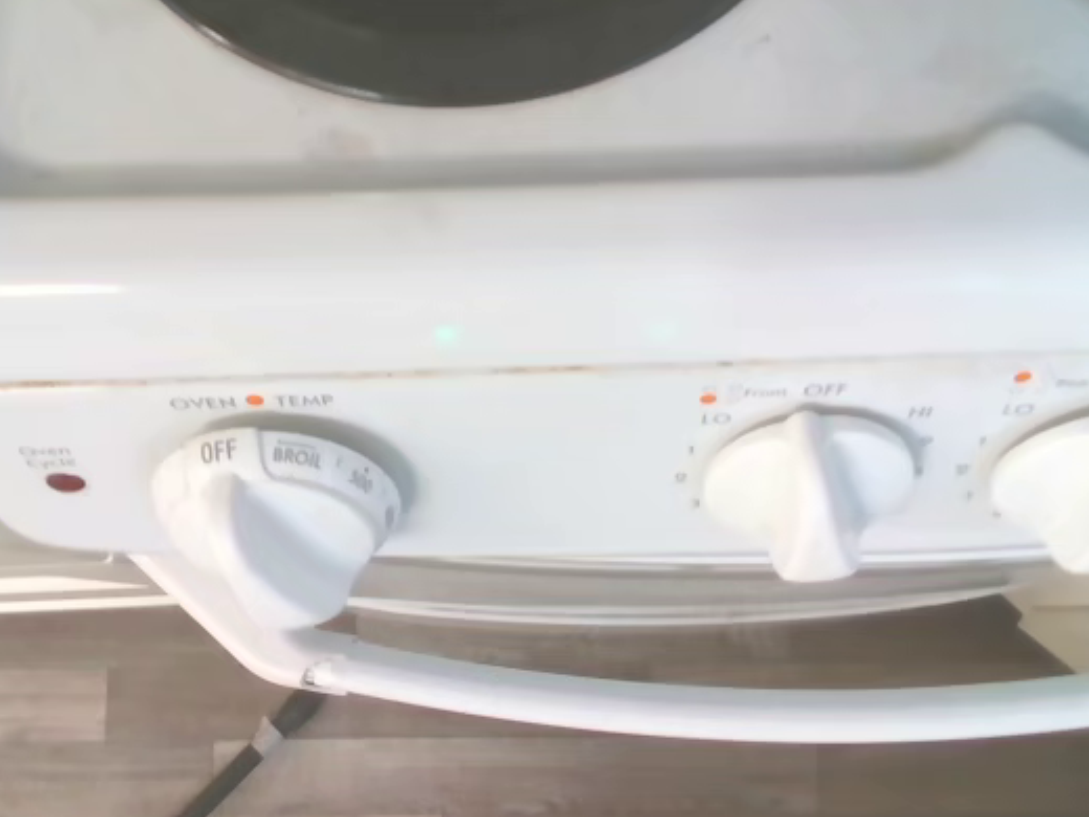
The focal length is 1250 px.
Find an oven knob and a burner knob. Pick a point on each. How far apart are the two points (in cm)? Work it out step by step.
Oven knob: pixel (273, 518), depth ≈ 29.8 cm
Burner knob: pixel (811, 495), depth ≈ 29.4 cm
Offset across the image ≈ 12.7 cm
Depth offset = 29.8 − 29.4 = 0.4 cm
Straight-line distance = √(offset across the image² + depth offset²) = √(12.7² + 0.4²) = 12.7 cm
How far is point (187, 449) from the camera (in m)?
0.293
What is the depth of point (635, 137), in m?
0.279
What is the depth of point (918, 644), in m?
1.238
